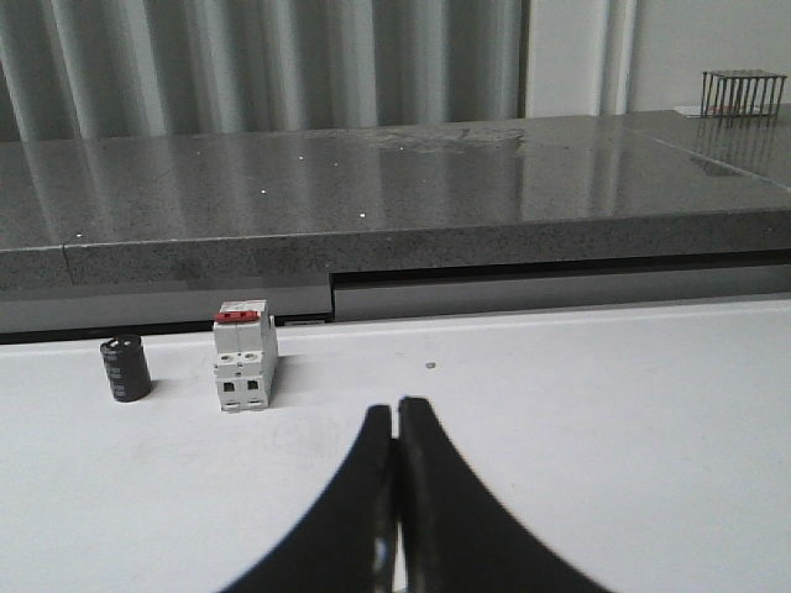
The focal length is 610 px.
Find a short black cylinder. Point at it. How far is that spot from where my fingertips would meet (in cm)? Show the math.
Where the fingertips would meet: pixel (407, 449), depth ≈ 11.7 cm
Short black cylinder: pixel (125, 365), depth ≈ 47.2 cm
Forward = object depth - fingertip depth = 47.2 - 11.7 = 35.5 cm
Right of the fingertips ≈ -20.8 cm
Down from the fingertips ≈ 3.2 cm
Distance = sqrt(forward^2 + right^2 + down^2) = sqrt(35.5^2 + (-20.8)^2 + 3.2^2) = 41.3 cm
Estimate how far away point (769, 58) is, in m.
1.073
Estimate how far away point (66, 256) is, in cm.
53.8
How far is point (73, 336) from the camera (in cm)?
59.0
